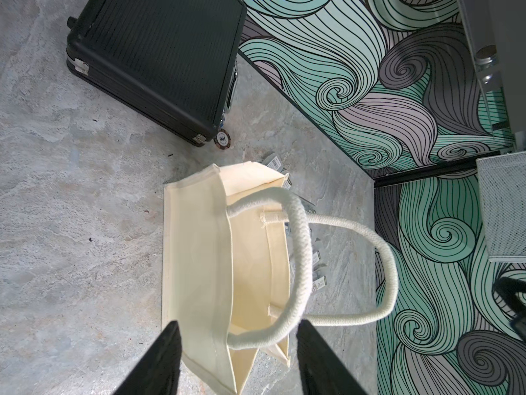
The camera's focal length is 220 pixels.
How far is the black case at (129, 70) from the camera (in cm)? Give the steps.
Actual size ≈ 24.2 cm
Opposite edges: (70, 69), (232, 73)
Size in pixels = √((232 - 70)² + (73 - 69)²) = 162 px
Distance = focal length · actual size / size in pixels = 220 · 24.2 / 162 = 32.9 cm
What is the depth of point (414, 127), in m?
0.67
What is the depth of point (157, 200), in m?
0.34
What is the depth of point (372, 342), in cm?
71.9
